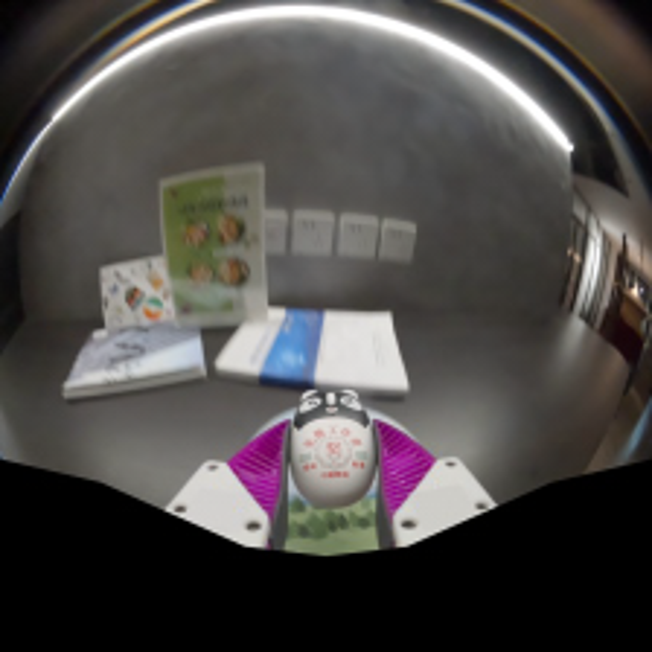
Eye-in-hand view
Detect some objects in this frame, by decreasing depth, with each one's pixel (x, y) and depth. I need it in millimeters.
white wall socket: [397, 240]; 572 mm
white wall socket: [356, 234]; 551 mm
white wall socket: [312, 231]; 531 mm
white wall socket: [275, 219]; 506 mm
small white patterned card: [138, 292]; 468 mm
white and blue book: [298, 347]; 435 mm
green menu sign: [213, 228]; 422 mm
white and blue book: [164, 353]; 391 mm

